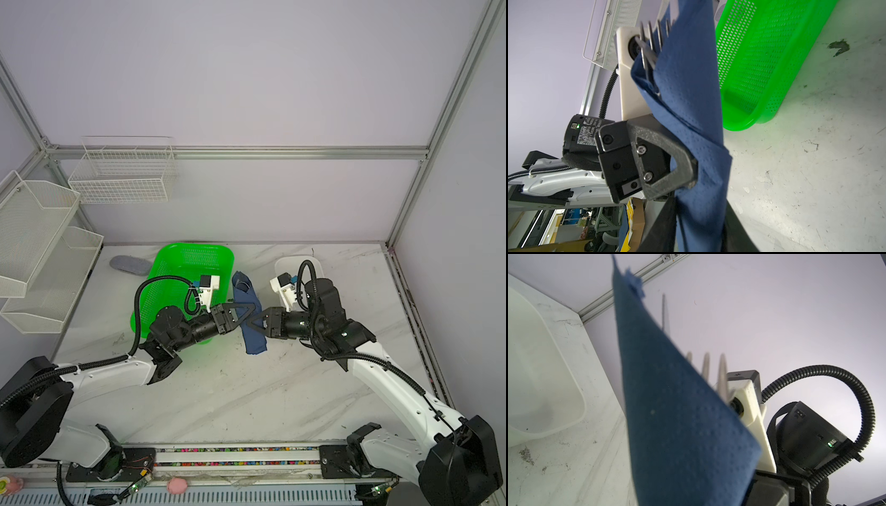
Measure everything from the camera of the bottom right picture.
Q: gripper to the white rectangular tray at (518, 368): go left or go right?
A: left
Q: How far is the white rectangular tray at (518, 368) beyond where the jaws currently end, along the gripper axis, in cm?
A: approximately 26.6 centimetres
